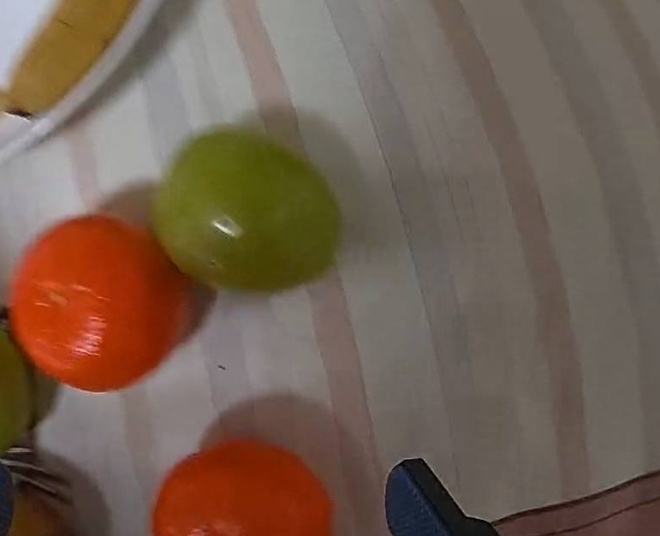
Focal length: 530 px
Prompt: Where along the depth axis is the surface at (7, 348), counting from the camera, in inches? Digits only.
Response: 7.4

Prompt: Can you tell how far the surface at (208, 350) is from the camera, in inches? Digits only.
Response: 8.0

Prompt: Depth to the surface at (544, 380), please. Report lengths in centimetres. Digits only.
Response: 19.0

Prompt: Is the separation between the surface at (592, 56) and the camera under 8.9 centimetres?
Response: no

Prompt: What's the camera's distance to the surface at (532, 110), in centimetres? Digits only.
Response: 19.7

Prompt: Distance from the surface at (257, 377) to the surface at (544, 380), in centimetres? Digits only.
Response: 11.3

